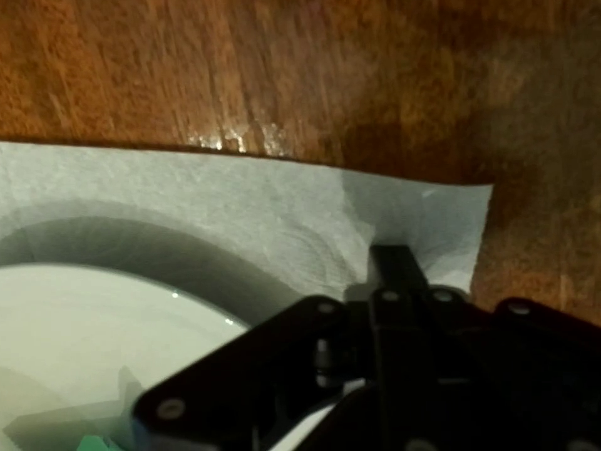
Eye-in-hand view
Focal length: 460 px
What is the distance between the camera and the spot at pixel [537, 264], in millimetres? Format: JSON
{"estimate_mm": 164}
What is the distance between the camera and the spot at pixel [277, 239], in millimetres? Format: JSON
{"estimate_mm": 171}
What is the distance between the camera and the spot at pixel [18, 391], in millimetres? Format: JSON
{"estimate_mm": 211}
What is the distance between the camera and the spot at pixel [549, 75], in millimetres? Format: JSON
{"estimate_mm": 138}
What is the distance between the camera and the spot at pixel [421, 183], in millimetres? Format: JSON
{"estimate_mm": 156}
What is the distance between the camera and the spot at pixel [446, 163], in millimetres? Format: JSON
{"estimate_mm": 153}
